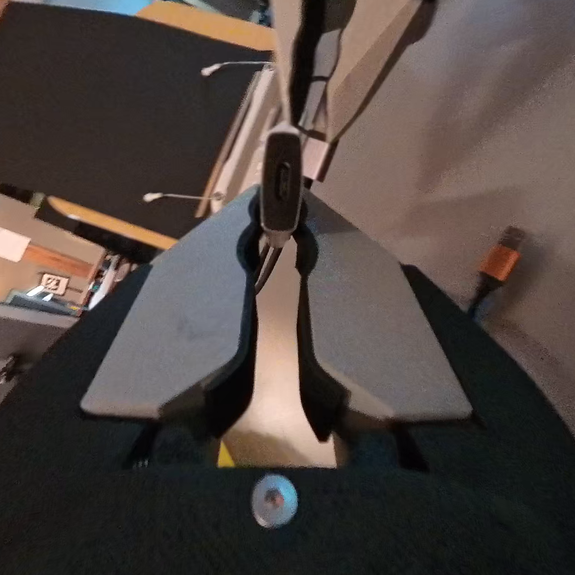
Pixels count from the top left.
**Distance from camera: which is greater, pixel (320, 183) or pixel (431, 210)?**
pixel (320, 183)

**How much distance separates the camera from pixel (311, 218)? (Unit: cm) Just the number.**
11.0

**Pixel (194, 307): more than 4.3 centimeters from the lens or not?**
yes

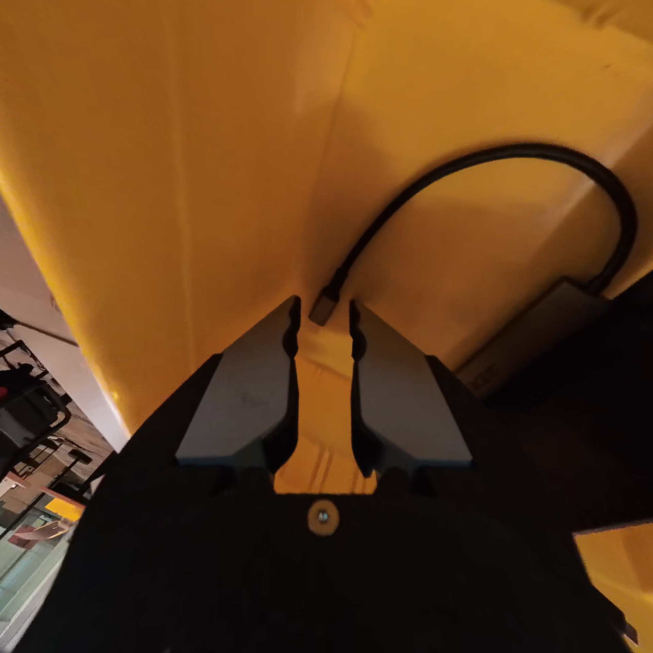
**Distance from camera: which is greater, pixel (97, 302) or pixel (252, 376)?**
pixel (252, 376)

**How much distance separates the camera from pixel (556, 59)? (Unit: cm) Just the number.**
8.0

**Pixel (602, 150): more than 4 centimeters from the lens or not?**
yes

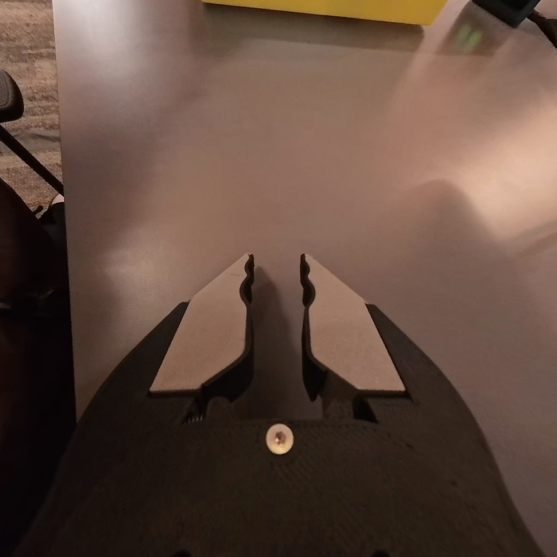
**Distance from camera: which is greater, pixel (164, 165) or pixel (258, 85)?**
pixel (258, 85)

**How much distance separates the camera from pixel (84, 493)? (Unit: cm) Just the number.**
4.5

**Pixel (390, 73): more than 40 centimeters from the lens or not?**
no

